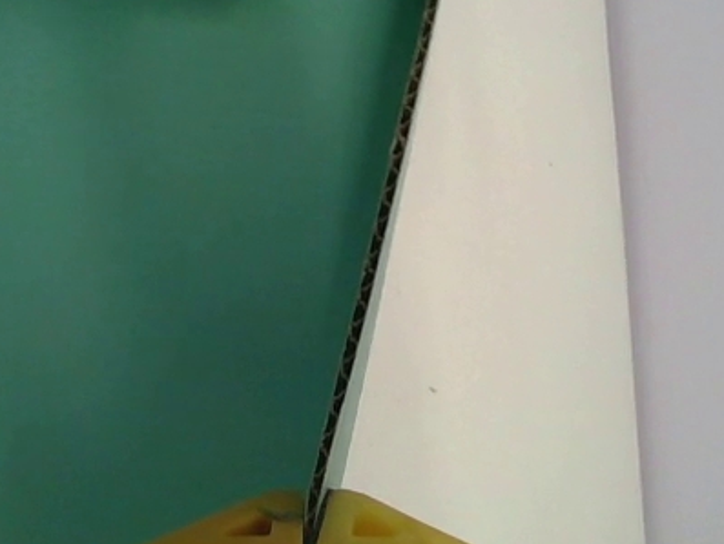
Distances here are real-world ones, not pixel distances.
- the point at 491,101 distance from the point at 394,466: 178 mm.
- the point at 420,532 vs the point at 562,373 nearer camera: The point at 420,532.
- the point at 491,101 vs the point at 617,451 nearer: The point at 491,101.
